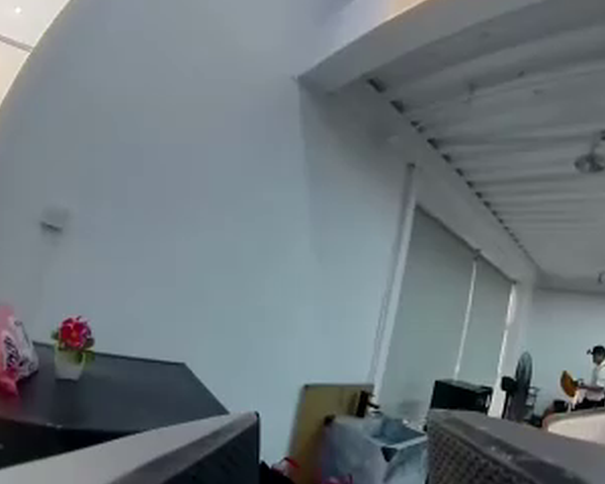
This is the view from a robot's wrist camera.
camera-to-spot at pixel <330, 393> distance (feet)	5.7
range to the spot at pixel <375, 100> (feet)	6.5
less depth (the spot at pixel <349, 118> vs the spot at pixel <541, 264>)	spot at pixel <349, 118>
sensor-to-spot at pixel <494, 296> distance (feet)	13.0
